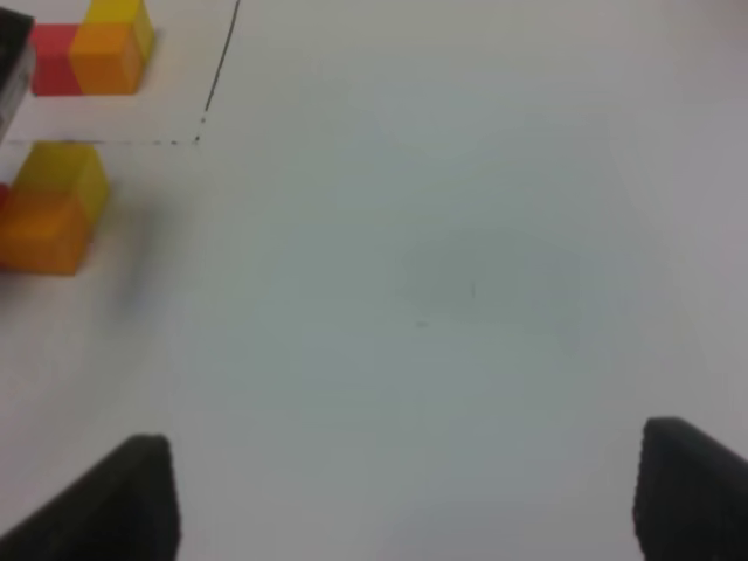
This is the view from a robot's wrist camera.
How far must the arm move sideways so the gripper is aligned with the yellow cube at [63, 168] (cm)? 20.3 centimetres to the left
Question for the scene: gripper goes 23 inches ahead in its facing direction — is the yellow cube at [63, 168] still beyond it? nope
